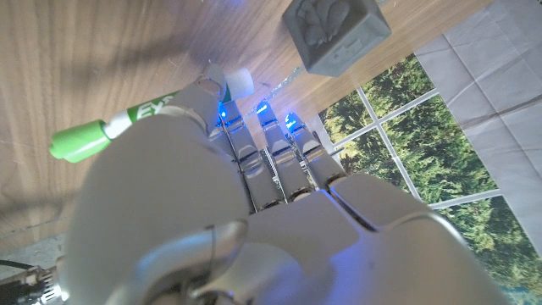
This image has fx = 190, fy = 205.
(1) Which is at a greater distance from the camera, the spot at <272, 79> or the spot at <121, 61>? Answer in a sentence.
Solution: The spot at <272, 79> is more distant.
(2) The spot at <66, 72> and the spot at <428, 64>: which is further from the camera? Tell me briefly.
Solution: Looks like the spot at <428, 64>.
(3) Which has the larger depth value, the spot at <59, 109> or the spot at <356, 152>? Tell me briefly.
Solution: Farther: the spot at <356, 152>
(4) Range to the spot at <312, 87>? Tell me briefly.
Solution: 337 millimetres from the camera.
(5) What distance is there between the spot at <312, 87> and the spot at <428, 64>? Answer in a sentence.
Solution: I get 246 millimetres.
(6) Find the real distance, not the image one, between the spot at <66, 72> and the spot at <59, 109>. Tell me briefly.
Solution: 47 millimetres
